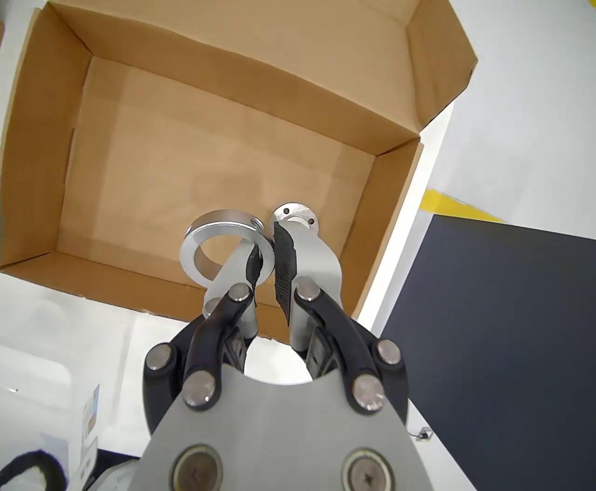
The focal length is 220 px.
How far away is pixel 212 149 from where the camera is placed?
0.228m

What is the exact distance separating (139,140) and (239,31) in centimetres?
13.8

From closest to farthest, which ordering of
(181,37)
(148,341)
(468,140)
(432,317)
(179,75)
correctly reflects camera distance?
(181,37) → (179,75) → (148,341) → (432,317) → (468,140)

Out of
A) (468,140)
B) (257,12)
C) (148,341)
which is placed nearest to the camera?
(257,12)

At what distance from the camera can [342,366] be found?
6.4 cm

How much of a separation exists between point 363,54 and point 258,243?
0.202 m

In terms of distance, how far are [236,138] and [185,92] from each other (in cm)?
6.5

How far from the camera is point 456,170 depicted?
1055mm

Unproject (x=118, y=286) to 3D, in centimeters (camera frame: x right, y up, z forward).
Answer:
(-16.3, -4.6, 21.2)

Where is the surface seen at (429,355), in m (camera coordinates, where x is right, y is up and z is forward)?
(0.543, -0.448, 0.819)

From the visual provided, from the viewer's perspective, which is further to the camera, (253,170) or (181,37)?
(253,170)

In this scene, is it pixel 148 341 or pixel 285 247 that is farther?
pixel 148 341

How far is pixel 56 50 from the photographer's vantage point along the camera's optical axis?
0.528 ft

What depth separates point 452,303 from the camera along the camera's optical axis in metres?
0.798

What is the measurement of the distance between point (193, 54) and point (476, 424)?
3.307 feet

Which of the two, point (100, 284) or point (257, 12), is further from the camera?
point (100, 284)

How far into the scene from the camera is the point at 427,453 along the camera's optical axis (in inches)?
55.01

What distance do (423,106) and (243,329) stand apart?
8.84 inches

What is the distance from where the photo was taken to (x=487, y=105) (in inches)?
39.15

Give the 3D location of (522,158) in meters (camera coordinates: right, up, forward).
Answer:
(1.268, 0.436, 1.084)

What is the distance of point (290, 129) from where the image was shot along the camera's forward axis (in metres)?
0.234

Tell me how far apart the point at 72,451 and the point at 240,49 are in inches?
14.66

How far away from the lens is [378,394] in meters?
0.055
